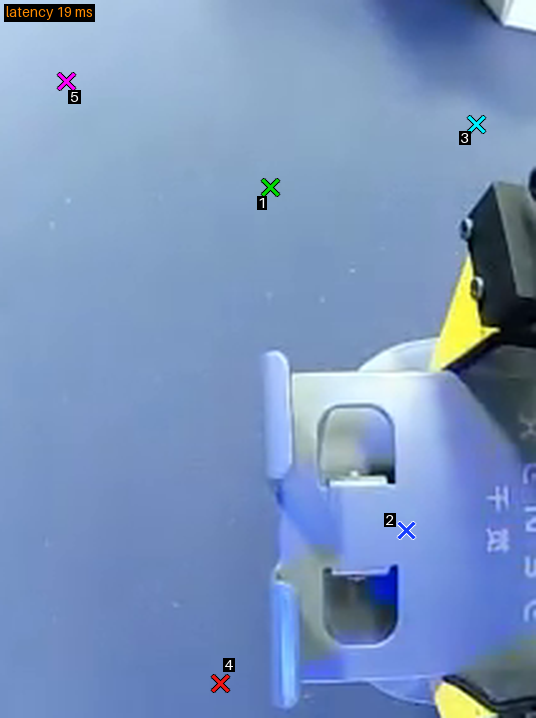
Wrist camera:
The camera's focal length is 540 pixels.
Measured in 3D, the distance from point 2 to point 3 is 0.228 m.
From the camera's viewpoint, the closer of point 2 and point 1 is point 2.
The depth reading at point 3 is 0.240 m.
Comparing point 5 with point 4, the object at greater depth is point 5.
